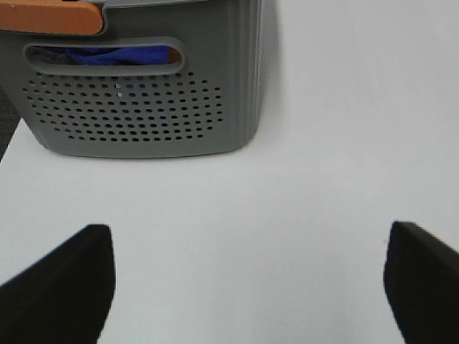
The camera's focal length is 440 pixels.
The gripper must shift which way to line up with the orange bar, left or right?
Left.
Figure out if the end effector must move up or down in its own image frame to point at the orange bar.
Up.
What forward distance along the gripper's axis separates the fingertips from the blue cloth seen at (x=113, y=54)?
About 13 inches.
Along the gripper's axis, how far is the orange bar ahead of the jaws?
About 8 inches.
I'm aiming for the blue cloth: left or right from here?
Left.
